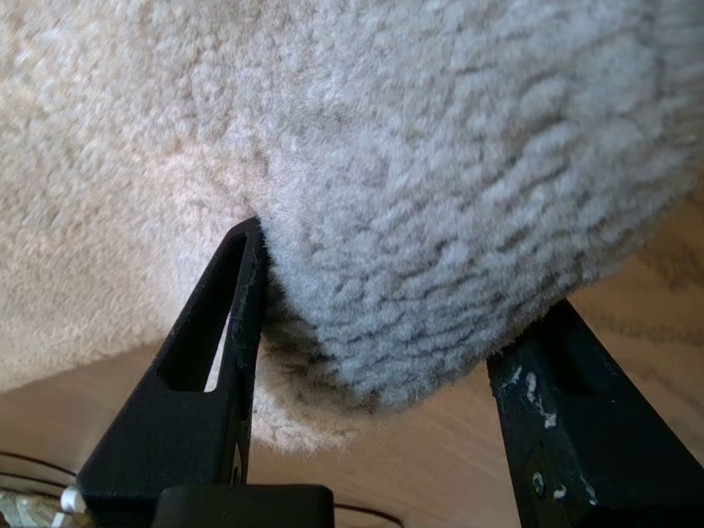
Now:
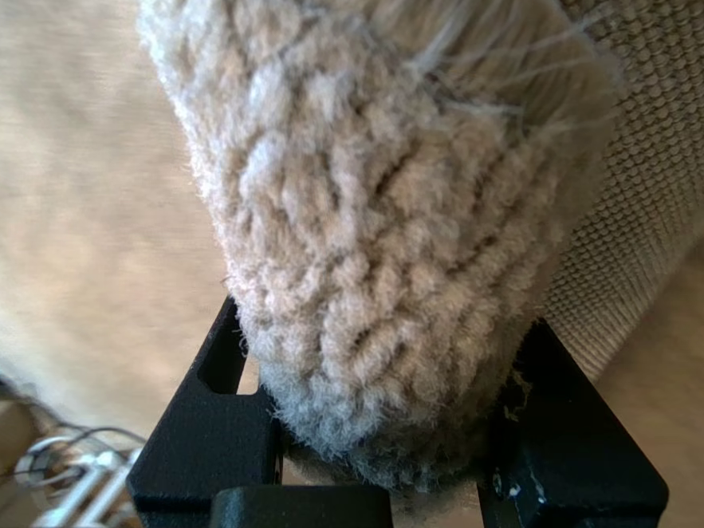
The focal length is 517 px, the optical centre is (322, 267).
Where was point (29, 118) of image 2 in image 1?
out of view
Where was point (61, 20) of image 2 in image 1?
out of view
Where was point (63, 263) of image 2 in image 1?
out of view
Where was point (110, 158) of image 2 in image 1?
out of view
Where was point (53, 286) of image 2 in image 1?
out of view
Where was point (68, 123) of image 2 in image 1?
out of view
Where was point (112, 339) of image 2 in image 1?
out of view
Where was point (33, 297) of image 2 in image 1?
out of view
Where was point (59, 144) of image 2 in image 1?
out of view
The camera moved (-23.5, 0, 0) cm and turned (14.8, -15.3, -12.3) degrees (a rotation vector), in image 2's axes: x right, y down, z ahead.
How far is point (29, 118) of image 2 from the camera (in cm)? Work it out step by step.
Same point in image 1: out of view, so can't triangulate
Depth: about 38.8 cm
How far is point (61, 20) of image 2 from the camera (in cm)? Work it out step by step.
Same point in image 1: out of view, so can't triangulate
Depth: about 30.4 cm
